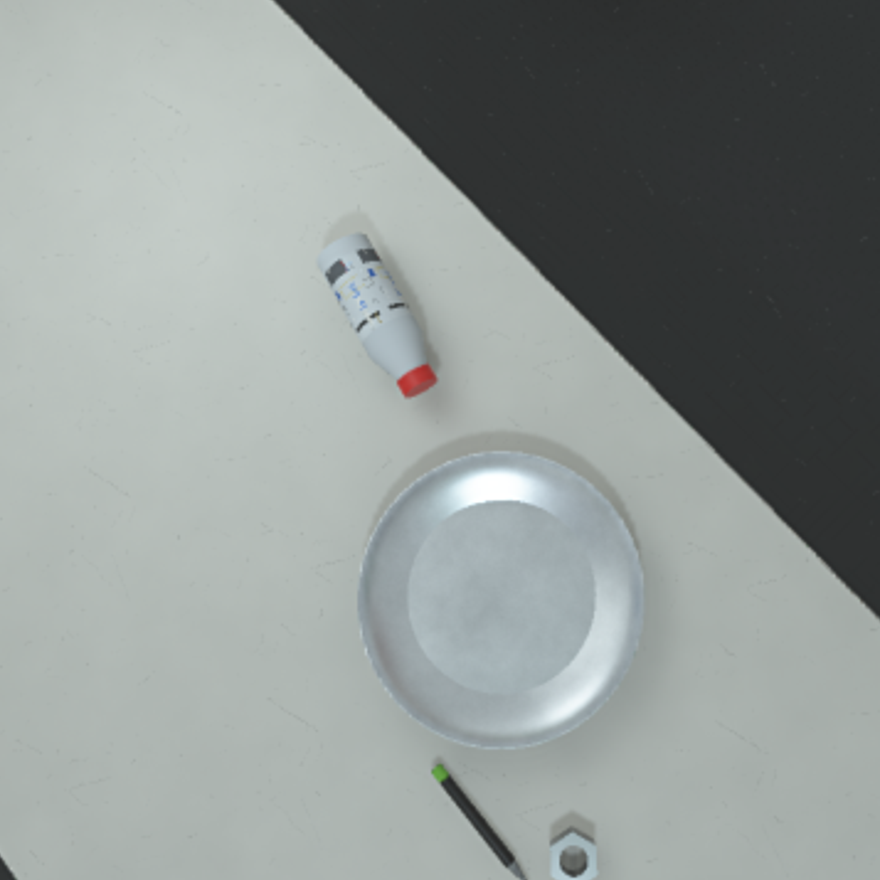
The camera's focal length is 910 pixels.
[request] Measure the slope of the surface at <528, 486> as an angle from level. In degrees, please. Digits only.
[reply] 22
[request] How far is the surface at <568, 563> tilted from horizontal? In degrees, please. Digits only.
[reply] 0
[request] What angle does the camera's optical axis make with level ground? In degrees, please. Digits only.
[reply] 80
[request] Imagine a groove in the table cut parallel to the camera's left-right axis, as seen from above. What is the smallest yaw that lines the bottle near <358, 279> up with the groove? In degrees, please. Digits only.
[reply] 61
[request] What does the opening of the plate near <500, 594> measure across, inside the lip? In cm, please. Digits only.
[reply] 21
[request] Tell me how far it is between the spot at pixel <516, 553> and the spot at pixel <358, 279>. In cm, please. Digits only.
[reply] 25
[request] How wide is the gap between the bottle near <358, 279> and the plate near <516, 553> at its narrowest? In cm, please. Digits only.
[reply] 6
